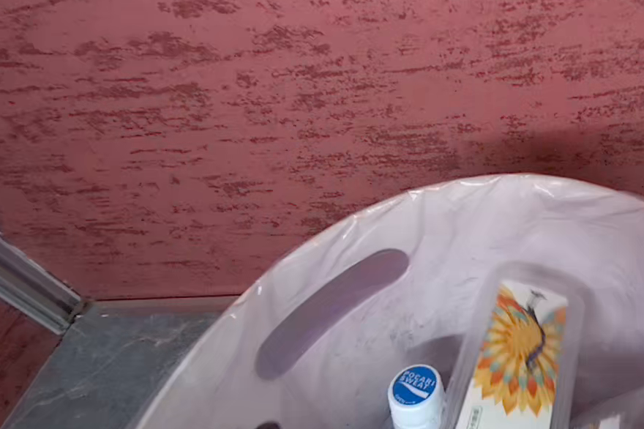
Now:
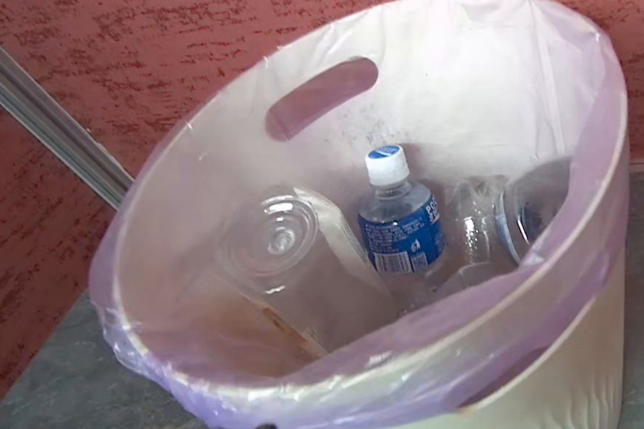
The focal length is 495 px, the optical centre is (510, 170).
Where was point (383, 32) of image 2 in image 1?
[421, 221]
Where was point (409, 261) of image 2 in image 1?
out of view
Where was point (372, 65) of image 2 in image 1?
[403, 255]
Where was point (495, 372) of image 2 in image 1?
out of view
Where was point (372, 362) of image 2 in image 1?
out of view
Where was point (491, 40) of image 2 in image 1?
[573, 237]
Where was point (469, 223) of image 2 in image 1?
out of view
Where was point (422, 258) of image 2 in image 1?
out of view
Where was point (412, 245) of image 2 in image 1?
out of view
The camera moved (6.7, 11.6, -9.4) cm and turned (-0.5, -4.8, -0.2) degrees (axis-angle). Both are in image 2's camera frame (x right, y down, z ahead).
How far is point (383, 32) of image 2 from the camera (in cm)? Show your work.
Same point in image 1: (421, 221)
Lens distortion: small, but non-square pixels can throw off triangulation
Depth ~ 35.6 cm
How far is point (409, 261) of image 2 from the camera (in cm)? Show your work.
Same point in image 1: out of view, so can't triangulate
Depth ~ 39.1 cm
